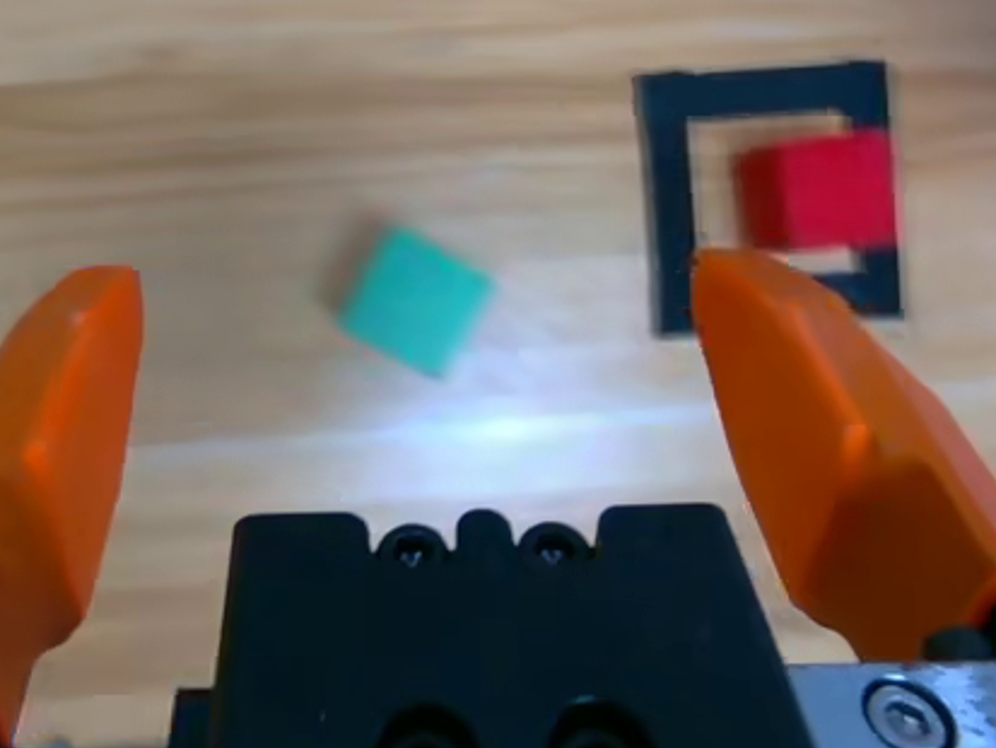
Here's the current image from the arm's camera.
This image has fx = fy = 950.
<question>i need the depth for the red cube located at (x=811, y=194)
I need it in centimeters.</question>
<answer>33.3 centimeters</answer>
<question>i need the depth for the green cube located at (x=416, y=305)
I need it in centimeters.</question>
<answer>32.3 centimeters</answer>
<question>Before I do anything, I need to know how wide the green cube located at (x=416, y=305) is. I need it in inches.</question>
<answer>1.6 inches</answer>
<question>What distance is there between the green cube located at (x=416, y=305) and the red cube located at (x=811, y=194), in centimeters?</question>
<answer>14.5 centimeters</answer>
